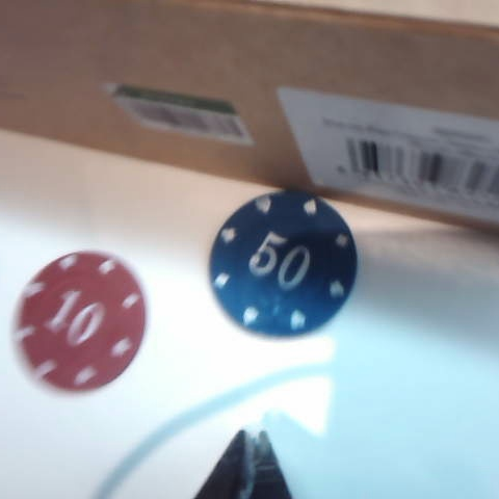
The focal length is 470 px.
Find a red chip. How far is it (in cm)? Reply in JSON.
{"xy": [80, 321], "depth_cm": 12.8}
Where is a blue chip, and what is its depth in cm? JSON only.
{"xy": [284, 254], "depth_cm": 11.9}
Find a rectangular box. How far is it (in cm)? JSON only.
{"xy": [473, 125], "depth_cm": 7.0}
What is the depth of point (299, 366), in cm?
11.4
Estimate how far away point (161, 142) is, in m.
0.115
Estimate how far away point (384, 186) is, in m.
0.100
